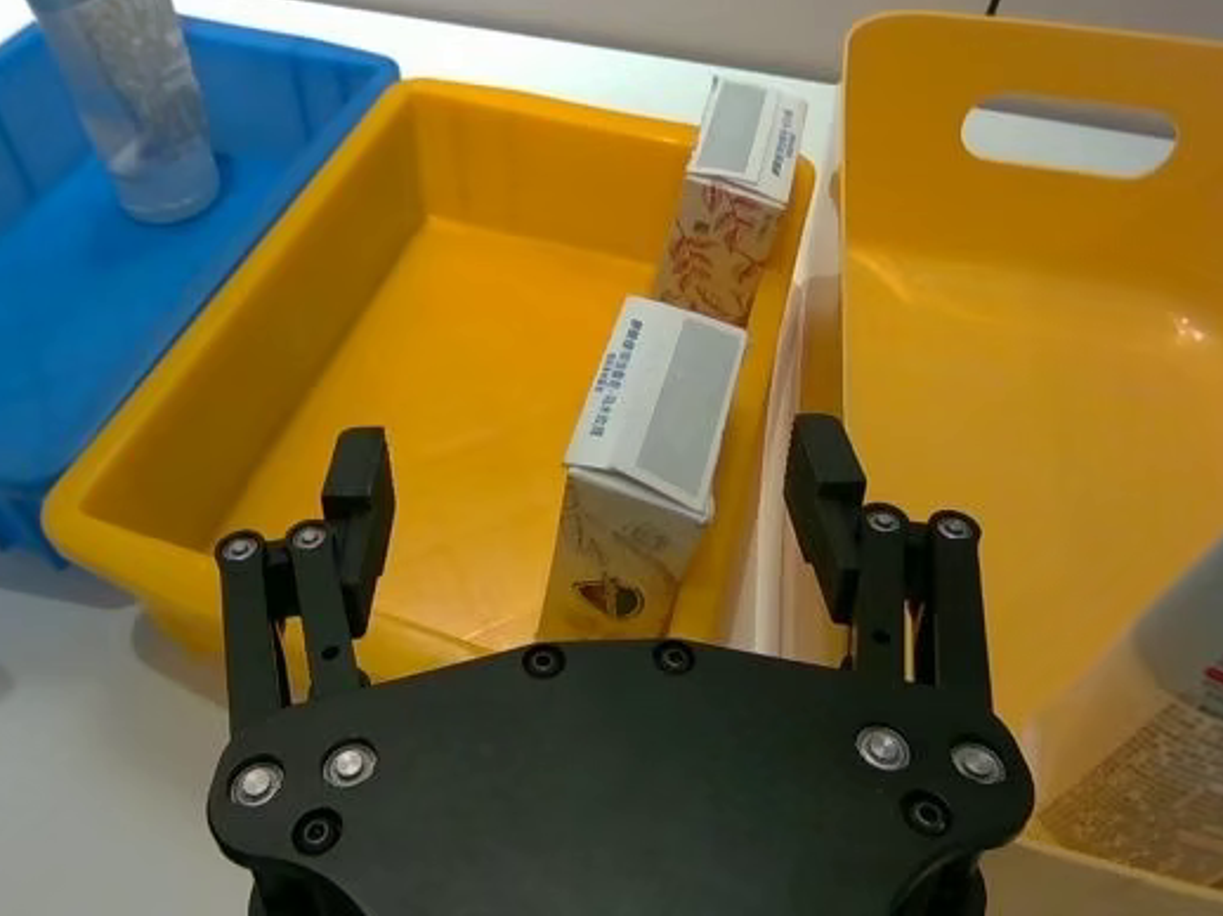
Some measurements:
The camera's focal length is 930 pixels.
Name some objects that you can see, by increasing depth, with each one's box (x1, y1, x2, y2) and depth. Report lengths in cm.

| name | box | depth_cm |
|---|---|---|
| white cardboard box | [541, 297, 746, 640] | 21.8 |
| white cardboard box | [654, 78, 807, 326] | 29.8 |
| yellow plastic bin | [45, 83, 812, 678] | 41.3 |

